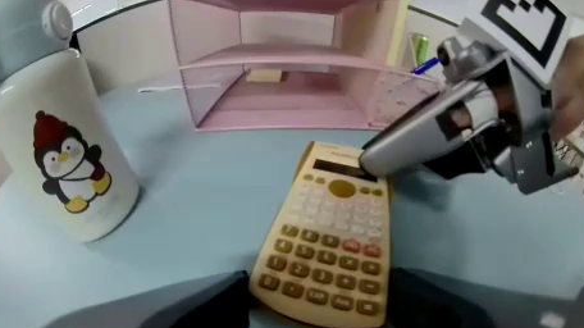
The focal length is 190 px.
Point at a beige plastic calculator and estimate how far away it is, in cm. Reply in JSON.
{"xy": [322, 264], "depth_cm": 9.8}
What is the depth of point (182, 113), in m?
0.266
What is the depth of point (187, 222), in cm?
12.8
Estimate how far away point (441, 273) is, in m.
0.110
